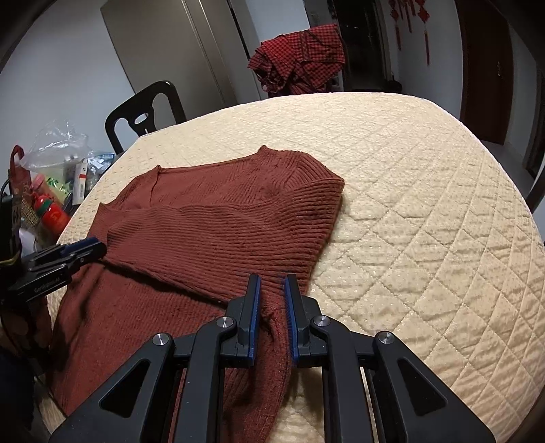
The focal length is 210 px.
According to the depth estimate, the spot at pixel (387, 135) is 0.220 metres from the camera.
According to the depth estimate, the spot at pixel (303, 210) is 0.148 metres from the camera.
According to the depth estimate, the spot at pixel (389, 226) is 0.140 metres from the camera.
